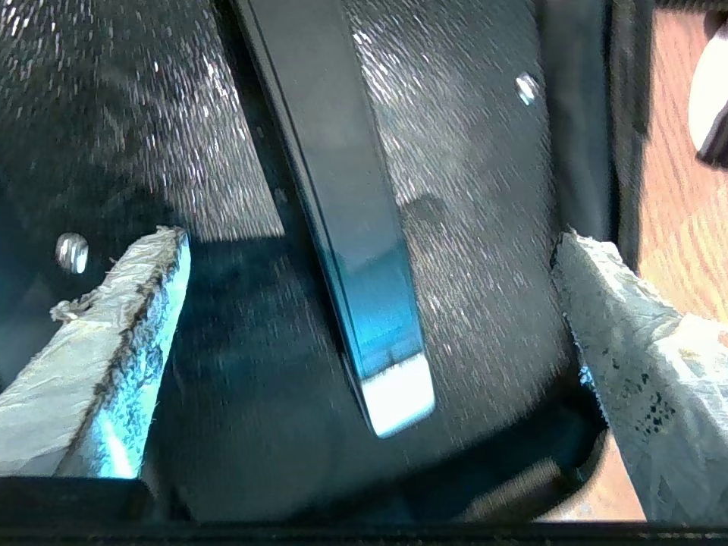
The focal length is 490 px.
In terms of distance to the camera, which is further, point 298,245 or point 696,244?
point 696,244

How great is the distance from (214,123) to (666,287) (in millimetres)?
382

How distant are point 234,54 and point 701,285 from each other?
426 millimetres

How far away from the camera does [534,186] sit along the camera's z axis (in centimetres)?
32.1

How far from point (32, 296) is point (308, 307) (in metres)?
0.13

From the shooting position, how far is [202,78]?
0.22 meters

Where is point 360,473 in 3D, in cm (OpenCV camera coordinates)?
(-0.4, 13.9, 33.3)

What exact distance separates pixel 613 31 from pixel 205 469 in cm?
35.5

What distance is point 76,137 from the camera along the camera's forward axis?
0.20 metres

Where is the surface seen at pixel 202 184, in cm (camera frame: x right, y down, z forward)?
(-8.1, -4.4, 23.5)

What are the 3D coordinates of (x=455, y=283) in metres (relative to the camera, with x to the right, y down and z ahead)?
(0.057, 0.007, 0.317)

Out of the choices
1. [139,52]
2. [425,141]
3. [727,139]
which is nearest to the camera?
[139,52]

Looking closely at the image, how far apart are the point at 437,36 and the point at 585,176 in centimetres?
13.4

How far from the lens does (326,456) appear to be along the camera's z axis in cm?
31.2

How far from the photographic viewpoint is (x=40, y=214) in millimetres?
211

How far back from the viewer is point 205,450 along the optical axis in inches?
10.77

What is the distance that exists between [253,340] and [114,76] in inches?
5.60

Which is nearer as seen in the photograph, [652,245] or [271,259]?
[271,259]

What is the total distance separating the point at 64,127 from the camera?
7.86 inches

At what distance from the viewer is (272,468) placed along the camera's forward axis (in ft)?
0.98

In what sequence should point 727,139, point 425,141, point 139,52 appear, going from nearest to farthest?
point 139,52
point 425,141
point 727,139

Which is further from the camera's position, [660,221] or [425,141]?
[660,221]

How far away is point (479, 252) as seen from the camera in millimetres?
317
